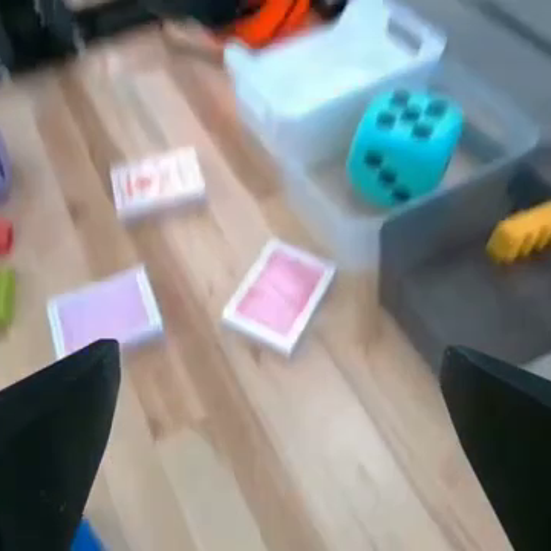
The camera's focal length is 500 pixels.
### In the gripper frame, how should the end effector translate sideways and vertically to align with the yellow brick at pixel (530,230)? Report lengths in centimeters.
The gripper should go 23.8 cm to the right and 5.4 cm down.

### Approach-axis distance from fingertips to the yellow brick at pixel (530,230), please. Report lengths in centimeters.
30.8 cm more.

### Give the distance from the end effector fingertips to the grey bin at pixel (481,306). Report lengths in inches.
Estimated at 14.6 in.

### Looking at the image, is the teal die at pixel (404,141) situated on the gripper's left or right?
right

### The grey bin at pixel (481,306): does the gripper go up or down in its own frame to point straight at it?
In the end effector's frame, pointing straight at the grey bin at pixel (481,306) requires the gripper to move down.

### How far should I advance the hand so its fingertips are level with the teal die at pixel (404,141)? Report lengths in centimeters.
33.1 cm along the approach axis.

